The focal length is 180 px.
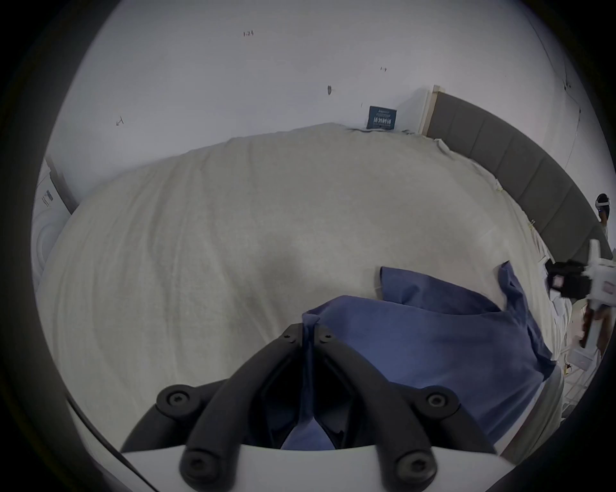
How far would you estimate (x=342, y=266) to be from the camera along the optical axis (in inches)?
9.83

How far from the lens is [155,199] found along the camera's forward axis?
34.9 cm

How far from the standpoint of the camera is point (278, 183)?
37.3 cm

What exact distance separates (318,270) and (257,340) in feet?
0.389

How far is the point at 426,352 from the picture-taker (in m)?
0.159

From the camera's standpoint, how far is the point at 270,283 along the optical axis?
0.229m

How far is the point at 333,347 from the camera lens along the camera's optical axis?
80 mm

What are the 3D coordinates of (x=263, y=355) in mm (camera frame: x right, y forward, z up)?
(-21, 73, -51)

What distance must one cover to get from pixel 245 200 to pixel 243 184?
0.063m

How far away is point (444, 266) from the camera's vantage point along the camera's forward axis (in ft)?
0.823

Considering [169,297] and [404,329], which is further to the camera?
[169,297]

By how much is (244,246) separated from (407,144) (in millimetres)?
745

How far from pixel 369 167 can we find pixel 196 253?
43.7 centimetres

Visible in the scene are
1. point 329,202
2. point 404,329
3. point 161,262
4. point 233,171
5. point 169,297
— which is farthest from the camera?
point 233,171

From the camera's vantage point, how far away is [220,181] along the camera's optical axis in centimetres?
38.5

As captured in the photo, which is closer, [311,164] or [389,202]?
[389,202]

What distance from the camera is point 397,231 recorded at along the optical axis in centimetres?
29.4

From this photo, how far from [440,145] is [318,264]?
2.825 ft

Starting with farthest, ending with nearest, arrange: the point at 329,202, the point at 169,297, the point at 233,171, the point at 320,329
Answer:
1. the point at 233,171
2. the point at 329,202
3. the point at 169,297
4. the point at 320,329

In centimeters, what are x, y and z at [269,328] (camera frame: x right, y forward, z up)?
(-4.5, 19.4, -9.5)

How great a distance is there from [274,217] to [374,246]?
0.172 meters

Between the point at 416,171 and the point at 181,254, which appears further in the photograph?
the point at 416,171

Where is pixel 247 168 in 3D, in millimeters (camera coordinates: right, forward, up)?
(-159, 425, 203)
